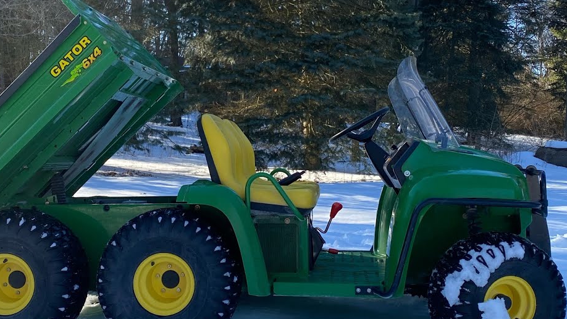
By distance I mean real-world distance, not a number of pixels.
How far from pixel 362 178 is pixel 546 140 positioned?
427 inches

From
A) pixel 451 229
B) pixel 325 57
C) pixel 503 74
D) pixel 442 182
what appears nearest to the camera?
pixel 442 182

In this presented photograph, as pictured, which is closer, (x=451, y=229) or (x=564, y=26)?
(x=451, y=229)

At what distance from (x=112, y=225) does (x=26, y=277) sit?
662mm

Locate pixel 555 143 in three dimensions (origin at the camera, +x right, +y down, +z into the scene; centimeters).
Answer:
(820, -48, 1996)

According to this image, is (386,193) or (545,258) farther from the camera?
(386,193)

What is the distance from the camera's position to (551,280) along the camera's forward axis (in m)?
3.95

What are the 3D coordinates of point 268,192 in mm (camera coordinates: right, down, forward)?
(-100, 218, 4205)

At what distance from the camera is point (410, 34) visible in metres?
18.1

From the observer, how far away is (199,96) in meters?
16.8

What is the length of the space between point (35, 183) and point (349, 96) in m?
12.9

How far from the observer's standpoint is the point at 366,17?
1684 centimetres

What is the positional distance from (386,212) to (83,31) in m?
2.55

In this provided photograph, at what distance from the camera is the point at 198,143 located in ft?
72.6

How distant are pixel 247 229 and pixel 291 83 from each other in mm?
12591

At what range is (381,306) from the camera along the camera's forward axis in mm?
5064

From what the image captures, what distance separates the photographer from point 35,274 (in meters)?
4.05

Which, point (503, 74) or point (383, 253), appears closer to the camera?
point (383, 253)

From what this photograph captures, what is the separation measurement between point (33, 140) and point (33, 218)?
1.86 ft

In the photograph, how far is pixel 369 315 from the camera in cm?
480

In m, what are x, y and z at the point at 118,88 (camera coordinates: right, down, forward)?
(-1.05, -0.46, 4.05)

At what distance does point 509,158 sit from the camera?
20.0m

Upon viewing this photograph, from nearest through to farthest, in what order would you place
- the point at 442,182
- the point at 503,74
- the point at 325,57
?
1. the point at 442,182
2. the point at 325,57
3. the point at 503,74
